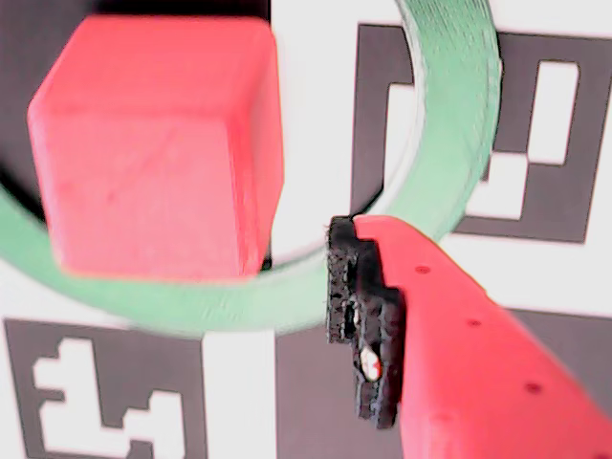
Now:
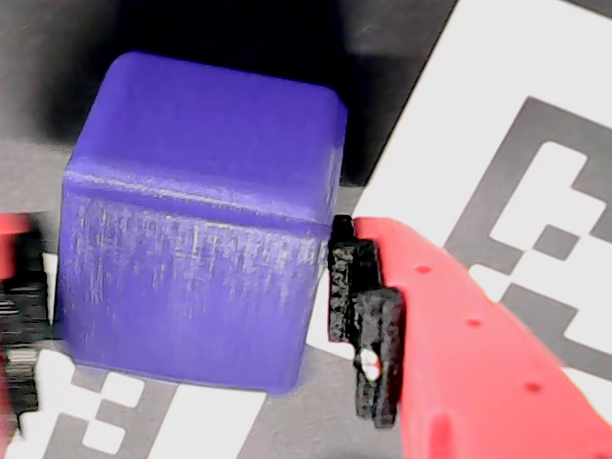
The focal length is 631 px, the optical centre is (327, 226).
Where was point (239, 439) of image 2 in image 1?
out of view
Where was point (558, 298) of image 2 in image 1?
out of view
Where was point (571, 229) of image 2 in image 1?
out of view
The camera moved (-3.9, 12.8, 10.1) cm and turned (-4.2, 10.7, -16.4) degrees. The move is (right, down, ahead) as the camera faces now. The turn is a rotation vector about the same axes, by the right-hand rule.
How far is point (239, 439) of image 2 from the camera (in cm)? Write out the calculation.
Match in image 1: out of view, so can't triangulate
Estimated depth ≈ 8.5 cm
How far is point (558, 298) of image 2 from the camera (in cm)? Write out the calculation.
Match in image 1: out of view, so can't triangulate
Estimated depth ≈ 7.2 cm
